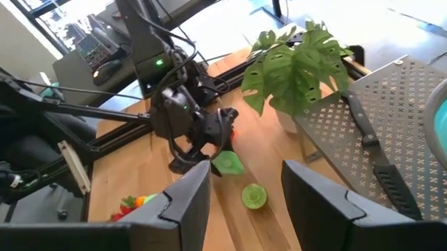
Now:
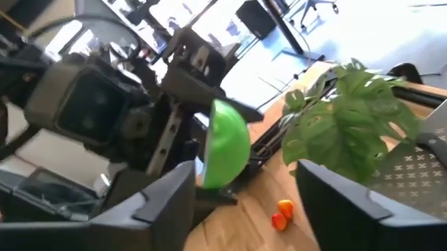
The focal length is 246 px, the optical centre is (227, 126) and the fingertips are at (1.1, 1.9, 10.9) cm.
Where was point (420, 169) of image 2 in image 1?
[336, 113]
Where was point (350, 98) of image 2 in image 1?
[309, 47]
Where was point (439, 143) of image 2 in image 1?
[355, 99]
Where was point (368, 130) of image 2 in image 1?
[313, 75]
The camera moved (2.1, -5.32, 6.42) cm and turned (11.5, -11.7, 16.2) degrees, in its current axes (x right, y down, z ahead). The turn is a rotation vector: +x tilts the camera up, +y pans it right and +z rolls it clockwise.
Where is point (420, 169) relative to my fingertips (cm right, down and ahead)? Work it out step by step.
In image 1: (336, 113)
Lens distortion: small
With the camera's turn undone = (336, 113) rotated by (-11.5, 11.7, -16.2) degrees = (400, 122)
Disparity in y = 122 - 169 = -47 px
Pixels from centre = 122 - 126 = -4 px
Depth = (focal length × move down - pixels from centre × move ahead) / disparity = (246 × (-5.32) - (-4) × 6.42) / (-47) = (-1308.72 - (-25.68)) / (-47) = -1283.04 / (-47) = 27.3 cm
Right of the camera ≈ 21.7 cm
Down from the camera ≈ 4.8 cm
Offset = (right, down, depth) - fingertips = (21.7, 4.8, 27.3) - (1.1, 1.9, 10.9) = (20.6, 2.9, 16.4) cm
If I closed now, would that point be between the fingertips? no
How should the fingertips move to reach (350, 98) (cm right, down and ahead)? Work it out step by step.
In image 1: (309, 47)
Lens distortion: small
With the camera's turn undone = (309, 47) rotated by (-11.5, 11.7, -16.2) degrees = (343, 67)
Disparity in y = 67 - 98 = -31 px
Pixels from centre = 67 - 126 = -59 px
Depth = (focal length × move down - pixels from centre × move ahead) / disparity = (246 × (-5.32) - (-59) × 6.42) / (-31) = (-1308.72 - (-378.78)) / (-31) = -929.94 / (-31) = 30.0 cm
Right of the camera = (x - centre x) × depth / focal length = (350 - 227) × 30.0 / 246 = 15.0 cm
Down from the camera = (y - centre y) × depth / focal length = (98 - 126) × 30.0 / 246 = -3.4 cm
Offset = (right, down, depth) - fingertips = (15.0, -3.4, 30.0) - (1.1, 1.9, 10.9) = (13.9, -5.3, 19.1) cm
If I closed now, would that point be between the fingertips? no
